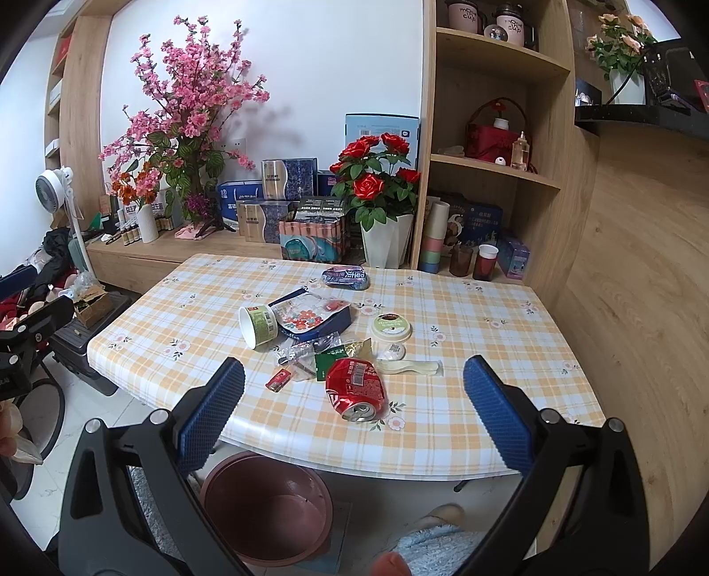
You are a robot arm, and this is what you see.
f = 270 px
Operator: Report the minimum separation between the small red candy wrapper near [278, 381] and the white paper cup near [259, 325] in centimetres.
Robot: 6.7 centimetres
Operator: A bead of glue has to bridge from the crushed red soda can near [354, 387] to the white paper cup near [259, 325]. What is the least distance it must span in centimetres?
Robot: 15.1 centimetres
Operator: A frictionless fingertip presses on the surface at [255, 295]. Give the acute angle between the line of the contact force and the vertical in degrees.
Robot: 0°
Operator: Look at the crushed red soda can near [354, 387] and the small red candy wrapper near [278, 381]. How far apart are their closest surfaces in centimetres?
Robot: 7.8 centimetres
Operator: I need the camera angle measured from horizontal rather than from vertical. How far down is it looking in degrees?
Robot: 32°
